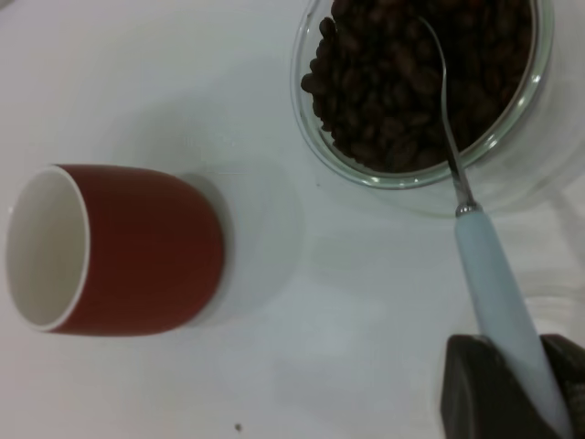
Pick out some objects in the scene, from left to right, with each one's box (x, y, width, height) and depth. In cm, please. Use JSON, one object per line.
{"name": "red cup", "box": [6, 165, 218, 171], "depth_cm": 24.6}
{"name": "glass bowl", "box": [291, 0, 263, 189], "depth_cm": 19.8}
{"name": "brown coffee bean", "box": [301, 73, 26, 23], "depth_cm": 19.5}
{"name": "brown coffee bean", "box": [313, 98, 11, 20], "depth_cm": 19.6}
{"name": "brown coffee bean", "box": [319, 17, 17, 22], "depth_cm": 19.3}
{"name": "brown coffee bean", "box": [338, 27, 24, 27], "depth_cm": 18.9}
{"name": "brown coffee bean", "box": [351, 142, 26, 18], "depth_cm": 18.2}
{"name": "brown coffee bean", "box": [362, 124, 15, 17], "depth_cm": 18.2}
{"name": "brown coffee bean", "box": [380, 117, 25, 23], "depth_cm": 17.8}
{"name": "brown coffee bean", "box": [392, 81, 22, 29], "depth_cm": 17.9}
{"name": "brown coffee bean", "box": [395, 47, 22, 32], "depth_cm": 18.1}
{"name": "brown coffee bean", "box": [405, 19, 23, 23], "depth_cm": 18.2}
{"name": "brown coffee bean", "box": [408, 112, 23, 15], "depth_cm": 17.5}
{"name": "brown coffee bean", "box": [410, 68, 32, 28], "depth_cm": 17.7}
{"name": "brown coffee bean", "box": [415, 38, 23, 24], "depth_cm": 18.0}
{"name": "brown coffee bean", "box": [484, 67, 18, 27], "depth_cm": 16.8}
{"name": "brown coffee bean", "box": [495, 9, 22, 29], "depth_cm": 17.1}

